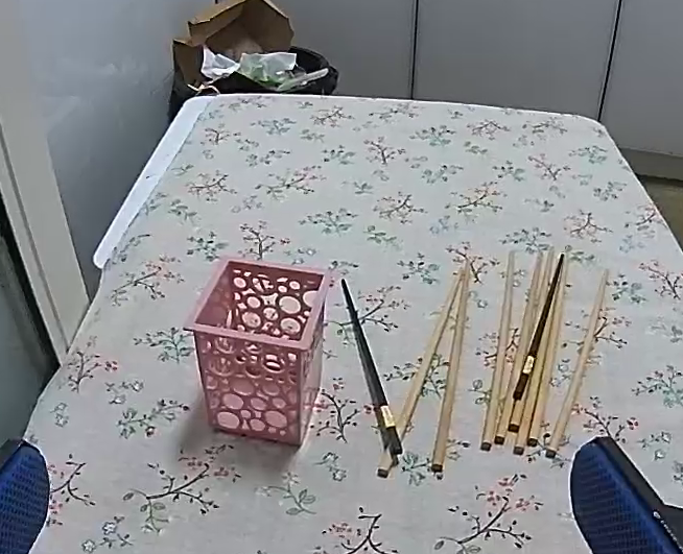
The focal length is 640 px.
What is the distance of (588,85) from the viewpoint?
121.6cm

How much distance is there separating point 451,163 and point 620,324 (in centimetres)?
29.4

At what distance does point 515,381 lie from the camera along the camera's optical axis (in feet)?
1.579

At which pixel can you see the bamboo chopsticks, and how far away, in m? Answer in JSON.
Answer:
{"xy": [523, 365], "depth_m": 0.497}

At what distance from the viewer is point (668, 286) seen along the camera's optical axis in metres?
0.580

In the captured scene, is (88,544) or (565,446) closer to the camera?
(88,544)

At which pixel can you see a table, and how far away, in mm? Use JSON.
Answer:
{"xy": [419, 172], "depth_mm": 728}

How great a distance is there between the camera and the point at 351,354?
511mm

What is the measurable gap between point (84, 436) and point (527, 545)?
0.311 meters

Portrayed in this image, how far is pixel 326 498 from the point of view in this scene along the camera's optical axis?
404 millimetres

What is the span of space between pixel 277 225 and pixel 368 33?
722mm

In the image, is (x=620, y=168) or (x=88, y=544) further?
(x=620, y=168)

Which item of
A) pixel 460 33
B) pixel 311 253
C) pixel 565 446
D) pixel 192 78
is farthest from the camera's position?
pixel 460 33

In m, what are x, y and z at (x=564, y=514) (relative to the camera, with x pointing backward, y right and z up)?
(-0.391, 0.149, -0.158)

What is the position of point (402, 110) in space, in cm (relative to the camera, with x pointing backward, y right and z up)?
(-83.9, 8.2, 22.2)

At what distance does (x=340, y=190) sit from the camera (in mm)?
695

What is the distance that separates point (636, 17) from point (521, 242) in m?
0.789

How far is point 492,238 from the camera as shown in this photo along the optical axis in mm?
635

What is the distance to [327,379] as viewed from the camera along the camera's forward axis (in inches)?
19.22
